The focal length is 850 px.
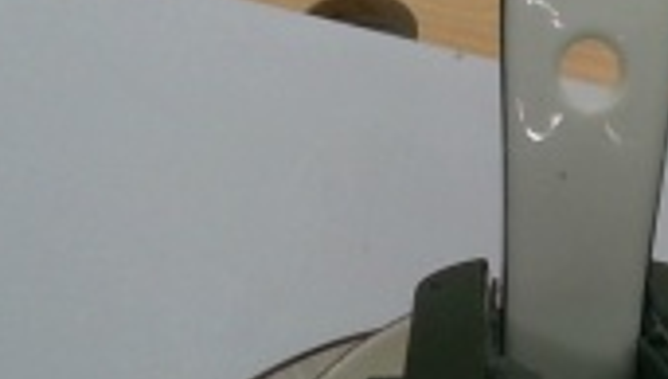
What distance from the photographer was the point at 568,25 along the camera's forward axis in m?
0.08

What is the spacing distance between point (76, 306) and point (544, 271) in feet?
0.70

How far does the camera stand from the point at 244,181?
0.29 m

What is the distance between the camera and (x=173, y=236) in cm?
28.2

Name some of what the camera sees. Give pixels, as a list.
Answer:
- white shiny spoon [591, 185]

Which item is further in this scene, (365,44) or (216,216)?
(365,44)

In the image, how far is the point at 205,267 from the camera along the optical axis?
0.895ft

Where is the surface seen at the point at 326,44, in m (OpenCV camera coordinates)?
(-0.001, -0.052, 0.322)

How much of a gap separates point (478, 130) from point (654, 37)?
21.1cm

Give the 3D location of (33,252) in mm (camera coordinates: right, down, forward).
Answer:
(-92, 21, 286)

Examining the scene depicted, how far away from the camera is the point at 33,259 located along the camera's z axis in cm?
28.5

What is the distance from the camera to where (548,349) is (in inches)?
3.42

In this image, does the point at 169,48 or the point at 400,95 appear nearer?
the point at 400,95

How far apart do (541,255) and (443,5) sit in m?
0.28

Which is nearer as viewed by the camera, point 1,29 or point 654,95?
point 654,95

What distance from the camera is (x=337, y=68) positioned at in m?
0.31

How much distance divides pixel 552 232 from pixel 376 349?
0.286 ft

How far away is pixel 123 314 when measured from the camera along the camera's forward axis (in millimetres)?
267
